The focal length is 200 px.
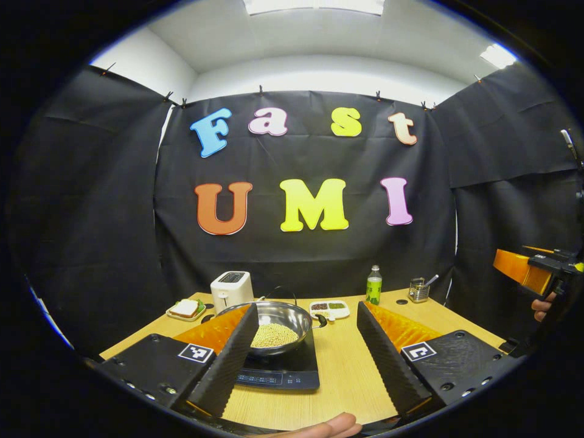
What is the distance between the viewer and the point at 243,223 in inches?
37.75

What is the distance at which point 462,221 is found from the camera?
31.98 inches

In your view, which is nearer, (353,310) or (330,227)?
(353,310)

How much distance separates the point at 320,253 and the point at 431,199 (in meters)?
0.732

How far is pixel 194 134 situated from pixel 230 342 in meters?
1.275

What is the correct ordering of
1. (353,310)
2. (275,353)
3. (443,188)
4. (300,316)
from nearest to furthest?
(275,353) → (300,316) → (353,310) → (443,188)

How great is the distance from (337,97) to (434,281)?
4.752 feet

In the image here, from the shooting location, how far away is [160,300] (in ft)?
2.526

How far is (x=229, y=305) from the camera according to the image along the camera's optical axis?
60.5 cm

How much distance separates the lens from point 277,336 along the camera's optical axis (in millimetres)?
430

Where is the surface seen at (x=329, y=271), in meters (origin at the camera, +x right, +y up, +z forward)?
(0.185, -0.297, 0.932)

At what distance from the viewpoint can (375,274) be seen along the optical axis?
664 millimetres

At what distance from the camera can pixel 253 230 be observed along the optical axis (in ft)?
3.144

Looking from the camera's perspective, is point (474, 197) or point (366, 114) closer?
point (474, 197)

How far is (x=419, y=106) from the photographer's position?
3.247ft

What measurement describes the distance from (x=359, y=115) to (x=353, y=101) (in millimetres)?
151

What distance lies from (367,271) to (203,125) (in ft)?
4.440

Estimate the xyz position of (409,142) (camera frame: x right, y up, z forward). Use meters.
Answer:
(0.720, 0.552, 0.966)

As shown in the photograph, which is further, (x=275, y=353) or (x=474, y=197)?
(x=474, y=197)

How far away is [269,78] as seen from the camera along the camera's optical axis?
1.096m

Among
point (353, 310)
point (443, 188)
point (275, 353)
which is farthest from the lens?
point (443, 188)

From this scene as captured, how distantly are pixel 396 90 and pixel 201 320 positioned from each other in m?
2.037

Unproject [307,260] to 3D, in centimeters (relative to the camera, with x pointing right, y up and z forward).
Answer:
(7.5, -23.2, 94.6)
